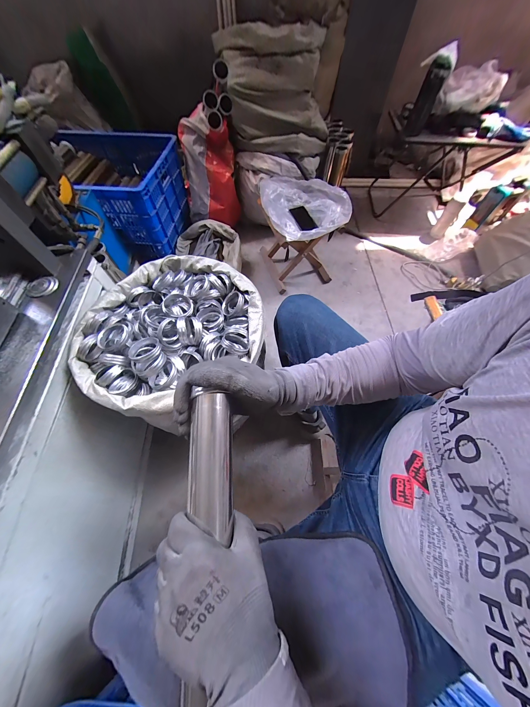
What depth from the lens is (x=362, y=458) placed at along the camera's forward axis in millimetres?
418

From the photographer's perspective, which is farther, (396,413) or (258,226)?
(258,226)

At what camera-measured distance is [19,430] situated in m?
0.374

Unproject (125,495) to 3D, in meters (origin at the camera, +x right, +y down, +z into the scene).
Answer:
(-0.376, 0.382, 0.636)

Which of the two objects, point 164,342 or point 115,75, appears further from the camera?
point 115,75

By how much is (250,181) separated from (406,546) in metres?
1.414

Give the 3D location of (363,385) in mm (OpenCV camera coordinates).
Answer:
(152, 50, 367)

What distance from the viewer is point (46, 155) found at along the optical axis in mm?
497

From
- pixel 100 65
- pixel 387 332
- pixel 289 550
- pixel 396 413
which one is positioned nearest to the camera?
pixel 289 550

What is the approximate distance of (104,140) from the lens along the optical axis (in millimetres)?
1148

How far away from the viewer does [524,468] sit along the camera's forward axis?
189mm

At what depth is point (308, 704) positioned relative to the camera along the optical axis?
18.1 cm

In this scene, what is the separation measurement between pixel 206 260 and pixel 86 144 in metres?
1.243

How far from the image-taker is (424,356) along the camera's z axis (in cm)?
31.6

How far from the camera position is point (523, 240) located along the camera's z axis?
1.046 metres

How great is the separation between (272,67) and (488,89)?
0.932 m

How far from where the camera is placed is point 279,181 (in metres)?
1.029

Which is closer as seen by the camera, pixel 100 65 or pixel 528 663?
pixel 528 663

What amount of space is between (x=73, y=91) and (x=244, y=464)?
225.9 cm

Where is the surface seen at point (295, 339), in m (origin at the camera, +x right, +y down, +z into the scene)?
(0.065, -0.031, 0.505)

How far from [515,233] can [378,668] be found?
1583 mm

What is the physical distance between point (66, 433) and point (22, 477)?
93mm

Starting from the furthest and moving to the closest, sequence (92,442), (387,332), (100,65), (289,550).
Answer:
(100,65), (387,332), (92,442), (289,550)
